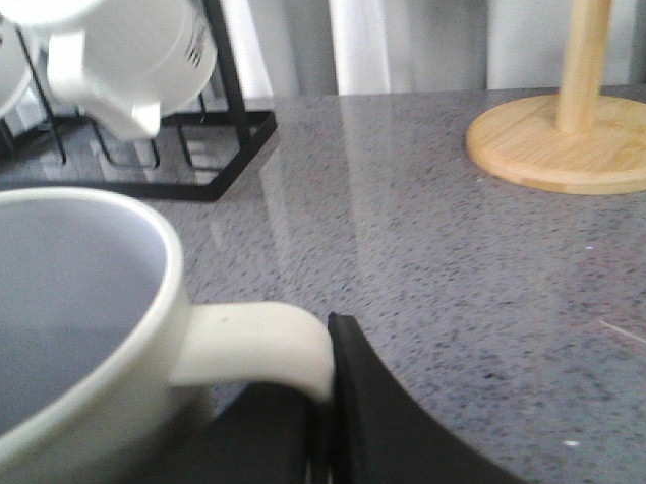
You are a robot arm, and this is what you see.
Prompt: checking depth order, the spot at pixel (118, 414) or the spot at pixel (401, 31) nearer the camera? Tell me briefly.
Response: The closer one is the spot at pixel (118, 414).

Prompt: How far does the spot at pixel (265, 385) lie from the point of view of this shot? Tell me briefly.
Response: I'd estimate 8.2 cm.

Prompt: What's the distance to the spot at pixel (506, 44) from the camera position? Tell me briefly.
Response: The camera is 42.8 cm from the spot at pixel (506, 44).

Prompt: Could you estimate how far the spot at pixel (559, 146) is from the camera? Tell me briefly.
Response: It's about 31.3 cm away.

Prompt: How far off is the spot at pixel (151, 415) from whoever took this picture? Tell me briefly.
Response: Approximately 7.5 cm.

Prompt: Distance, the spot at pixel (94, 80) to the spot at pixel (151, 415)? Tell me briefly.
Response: The distance is about 22.5 cm.

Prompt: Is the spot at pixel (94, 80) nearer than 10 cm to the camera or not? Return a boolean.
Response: false

